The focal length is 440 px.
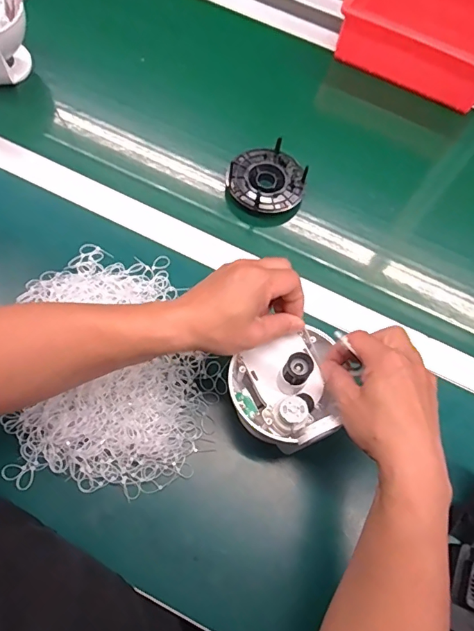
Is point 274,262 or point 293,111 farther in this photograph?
point 293,111

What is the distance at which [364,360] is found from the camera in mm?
372

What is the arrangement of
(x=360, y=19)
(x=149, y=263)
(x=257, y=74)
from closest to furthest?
(x=149, y=263) < (x=360, y=19) < (x=257, y=74)

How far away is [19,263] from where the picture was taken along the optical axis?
51.5cm

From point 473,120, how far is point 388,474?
646mm

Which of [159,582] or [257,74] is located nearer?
[159,582]

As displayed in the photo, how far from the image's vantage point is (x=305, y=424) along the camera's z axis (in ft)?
1.268

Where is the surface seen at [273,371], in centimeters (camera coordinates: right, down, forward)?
(3.4, 5.5, 42.3)

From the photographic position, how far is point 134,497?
418 millimetres

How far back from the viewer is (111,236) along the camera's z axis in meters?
0.549

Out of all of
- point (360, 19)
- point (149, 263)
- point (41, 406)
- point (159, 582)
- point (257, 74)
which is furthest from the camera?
point (257, 74)

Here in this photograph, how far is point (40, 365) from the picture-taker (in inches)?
13.87

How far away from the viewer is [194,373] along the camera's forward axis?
474mm

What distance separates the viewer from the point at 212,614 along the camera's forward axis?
1.246ft

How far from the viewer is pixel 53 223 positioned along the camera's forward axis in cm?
54.7

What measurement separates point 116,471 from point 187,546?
3.94 inches

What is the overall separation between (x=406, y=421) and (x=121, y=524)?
0.919 feet

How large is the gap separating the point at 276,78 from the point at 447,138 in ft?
0.945

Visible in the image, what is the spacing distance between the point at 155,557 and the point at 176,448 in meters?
0.105

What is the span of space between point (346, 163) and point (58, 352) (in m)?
0.621

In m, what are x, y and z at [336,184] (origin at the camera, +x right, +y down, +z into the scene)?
(0.164, -0.214, 0.782)

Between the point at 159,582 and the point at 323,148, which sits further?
the point at 323,148

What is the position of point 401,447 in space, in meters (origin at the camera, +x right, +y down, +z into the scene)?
(0.120, 0.098, 0.320)
